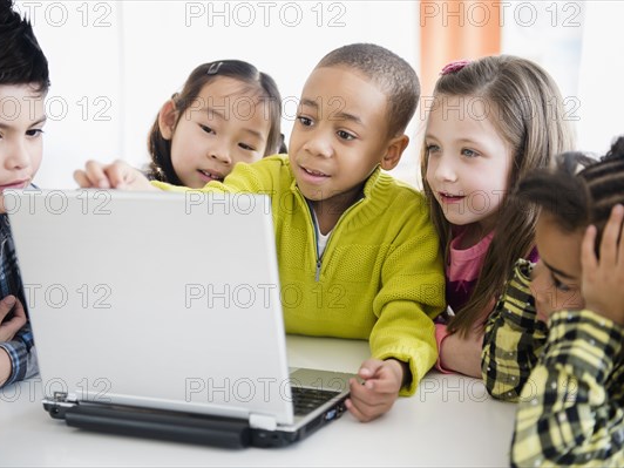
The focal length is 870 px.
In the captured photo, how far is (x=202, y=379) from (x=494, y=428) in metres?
0.34

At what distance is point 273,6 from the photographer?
340cm

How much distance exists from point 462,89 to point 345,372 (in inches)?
18.3

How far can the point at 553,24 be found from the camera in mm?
3017

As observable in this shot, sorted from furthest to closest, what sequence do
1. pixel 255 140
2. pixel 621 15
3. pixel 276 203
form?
pixel 621 15 > pixel 255 140 > pixel 276 203

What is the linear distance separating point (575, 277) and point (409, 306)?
39 cm

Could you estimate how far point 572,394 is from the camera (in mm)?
851

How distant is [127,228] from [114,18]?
9.21 feet

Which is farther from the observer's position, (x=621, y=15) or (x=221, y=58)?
(x=221, y=58)

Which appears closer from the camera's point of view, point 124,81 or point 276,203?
point 276,203

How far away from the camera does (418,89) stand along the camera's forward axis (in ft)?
4.74

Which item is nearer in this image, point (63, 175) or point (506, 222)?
point (506, 222)

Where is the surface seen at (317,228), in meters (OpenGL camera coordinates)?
(0.01, 0.01, -1.42)

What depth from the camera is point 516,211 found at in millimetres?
1261

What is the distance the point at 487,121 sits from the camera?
1.29 meters

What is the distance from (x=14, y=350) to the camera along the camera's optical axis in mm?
1154

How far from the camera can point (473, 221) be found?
1.31 metres

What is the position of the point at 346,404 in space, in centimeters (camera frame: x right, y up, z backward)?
(4, -20, -101)

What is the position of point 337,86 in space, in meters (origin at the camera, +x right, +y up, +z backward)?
(0.04, 0.23, -1.36)

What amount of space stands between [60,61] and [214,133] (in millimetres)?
1755

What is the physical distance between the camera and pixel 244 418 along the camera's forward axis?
92 cm

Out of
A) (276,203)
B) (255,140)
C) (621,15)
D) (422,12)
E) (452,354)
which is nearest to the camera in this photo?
(452,354)

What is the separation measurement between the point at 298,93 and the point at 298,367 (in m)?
2.30
